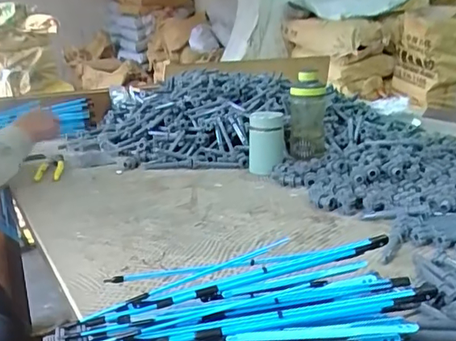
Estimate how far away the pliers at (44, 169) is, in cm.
103.6
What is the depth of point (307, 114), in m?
0.985
